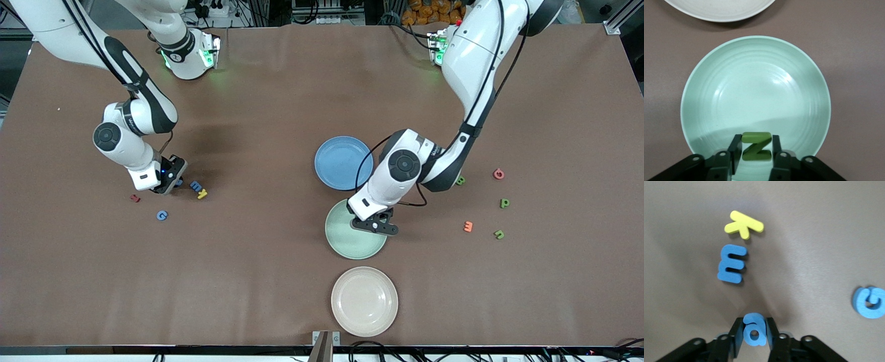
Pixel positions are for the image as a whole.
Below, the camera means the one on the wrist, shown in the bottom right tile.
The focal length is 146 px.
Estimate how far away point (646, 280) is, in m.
0.154
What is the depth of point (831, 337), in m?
0.154
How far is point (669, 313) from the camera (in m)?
0.157
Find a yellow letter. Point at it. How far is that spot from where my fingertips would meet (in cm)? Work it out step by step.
Where the fingertips would meet: pixel (755, 325), depth ≈ 16.4 cm
Yellow letter: pixel (744, 224), depth ≈ 13.8 cm
Forward = object depth − fingertip depth = 13.8 − 16.4 = -2.6 cm
Right of the fingertips ≈ -0.9 cm
Down from the fingertips ≈ -10.5 cm
Total distance = √(forward² + right² + down²) = √((-2.6)² + (-0.9)² + (-10.5)²) = 10.9 cm
